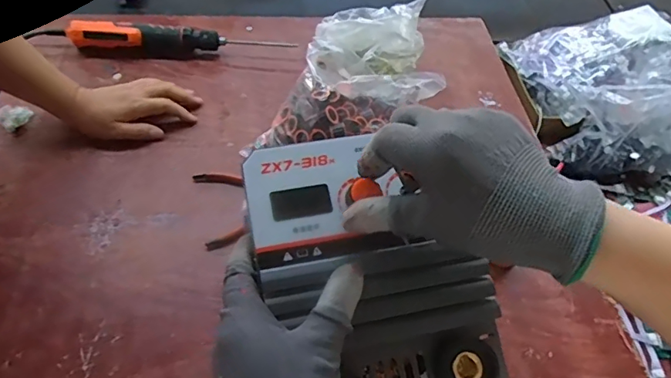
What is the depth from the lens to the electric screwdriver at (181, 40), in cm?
80.1
